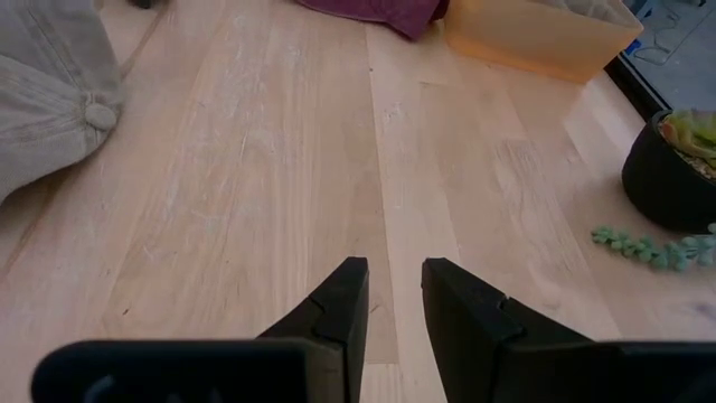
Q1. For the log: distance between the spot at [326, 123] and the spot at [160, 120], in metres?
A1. 0.114 metres.

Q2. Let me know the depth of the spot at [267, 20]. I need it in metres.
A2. 0.353 metres.

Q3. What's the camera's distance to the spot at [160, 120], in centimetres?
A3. 24.5 centimetres.

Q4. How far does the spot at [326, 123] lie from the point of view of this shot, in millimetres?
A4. 278 millimetres.

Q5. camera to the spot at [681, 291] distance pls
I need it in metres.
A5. 0.248 metres.

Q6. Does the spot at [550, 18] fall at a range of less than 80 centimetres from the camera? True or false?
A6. True.

